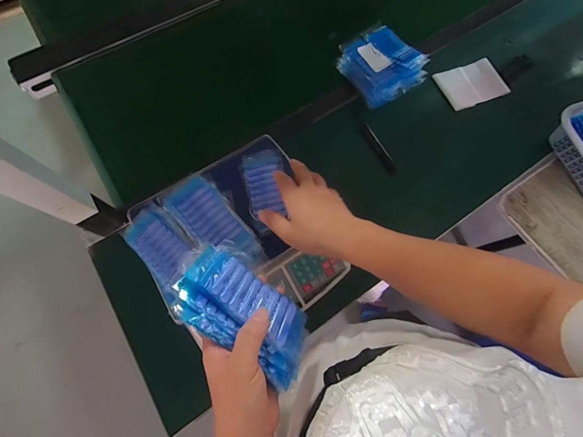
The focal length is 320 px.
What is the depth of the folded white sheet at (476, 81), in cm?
74.2
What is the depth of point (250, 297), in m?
0.326
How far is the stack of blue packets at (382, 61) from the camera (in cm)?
73.2
